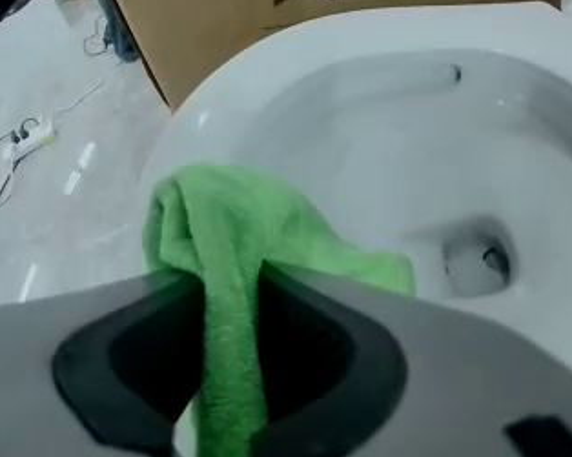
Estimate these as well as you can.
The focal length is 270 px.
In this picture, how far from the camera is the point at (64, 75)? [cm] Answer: 84 cm.
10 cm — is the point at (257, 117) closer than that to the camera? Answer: No.
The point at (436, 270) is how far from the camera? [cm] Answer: 38 cm.
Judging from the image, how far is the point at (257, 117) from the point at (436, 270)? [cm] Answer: 33 cm.
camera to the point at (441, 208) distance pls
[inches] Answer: 13 in.
